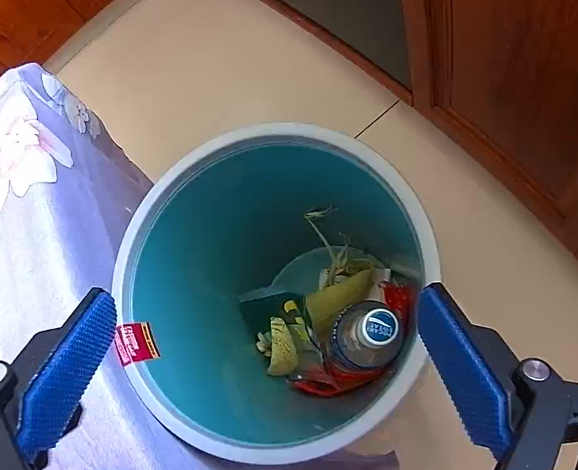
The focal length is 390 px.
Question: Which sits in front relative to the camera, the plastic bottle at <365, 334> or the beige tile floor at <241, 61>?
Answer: The plastic bottle

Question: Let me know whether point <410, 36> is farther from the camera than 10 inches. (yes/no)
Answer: Yes

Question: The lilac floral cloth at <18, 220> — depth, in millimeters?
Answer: ~267 millimeters

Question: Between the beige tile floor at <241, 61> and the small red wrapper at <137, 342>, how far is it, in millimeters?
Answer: ~811 millimeters

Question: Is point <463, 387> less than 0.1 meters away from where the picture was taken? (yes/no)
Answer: Yes

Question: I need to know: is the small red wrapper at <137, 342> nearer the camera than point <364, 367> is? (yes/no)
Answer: Yes

